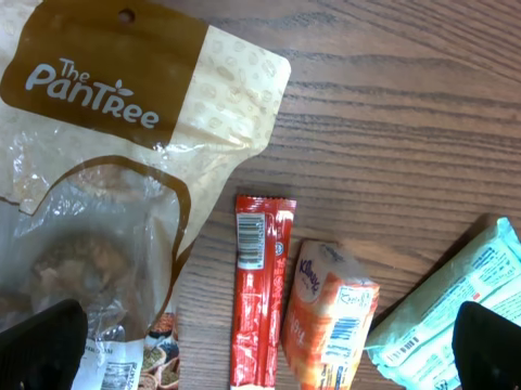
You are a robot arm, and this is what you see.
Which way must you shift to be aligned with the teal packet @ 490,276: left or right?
Going by the photo, right.
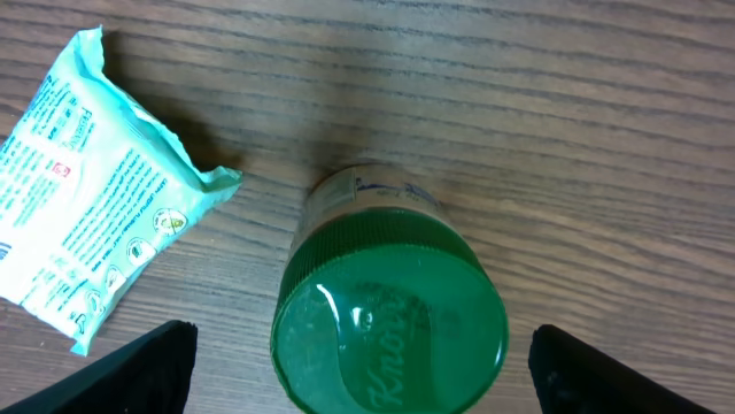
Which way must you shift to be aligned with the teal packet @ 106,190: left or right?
Going by the photo, left.
